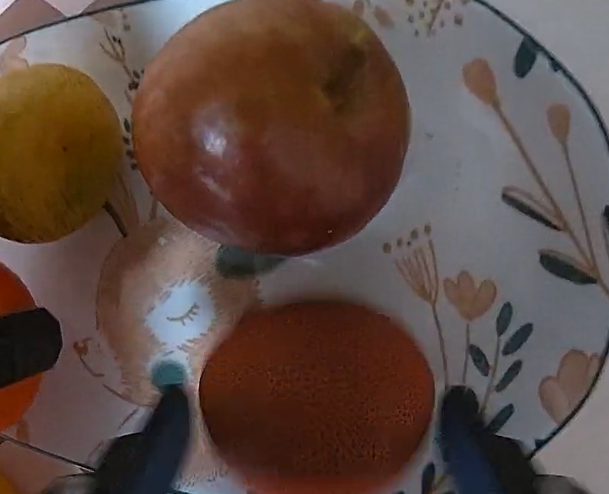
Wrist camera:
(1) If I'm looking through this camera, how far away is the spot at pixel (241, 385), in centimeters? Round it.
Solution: 10
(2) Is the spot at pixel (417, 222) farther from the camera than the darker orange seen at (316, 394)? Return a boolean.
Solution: true
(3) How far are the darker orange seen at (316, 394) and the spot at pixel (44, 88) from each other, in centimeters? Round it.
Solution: 11
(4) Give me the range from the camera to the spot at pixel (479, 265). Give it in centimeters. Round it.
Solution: 13
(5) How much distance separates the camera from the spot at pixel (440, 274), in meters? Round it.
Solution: 0.13
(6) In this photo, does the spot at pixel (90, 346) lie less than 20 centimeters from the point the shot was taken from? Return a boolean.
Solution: true
